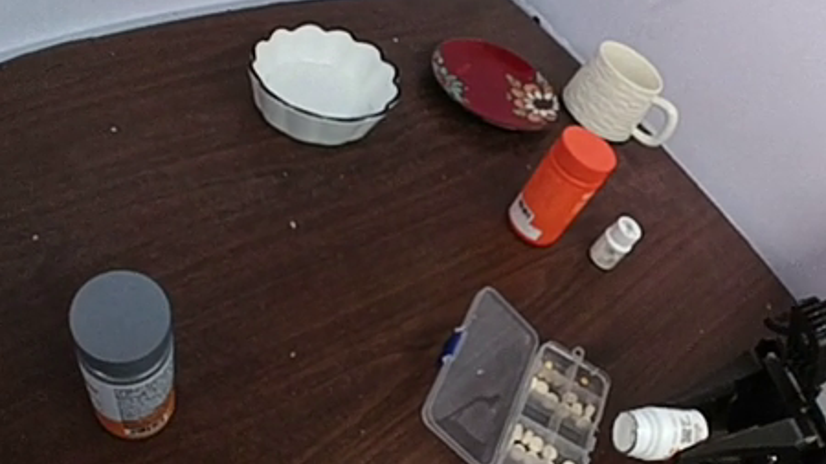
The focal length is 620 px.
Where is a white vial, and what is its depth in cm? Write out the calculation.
Location: (619, 239)
Opposite edges: (594, 264), (636, 222)
Size in pixels = √((636 − 594)² + (264 − 222)²) = 59 px
Physical size ≈ 5.6 cm
Distance from the camera = focal length × physical size ÷ size in pixels = 620 × 5.6 ÷ 59 = 58.8 cm
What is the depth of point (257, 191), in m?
0.469
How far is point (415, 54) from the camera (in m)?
0.660
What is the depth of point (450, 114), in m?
0.624
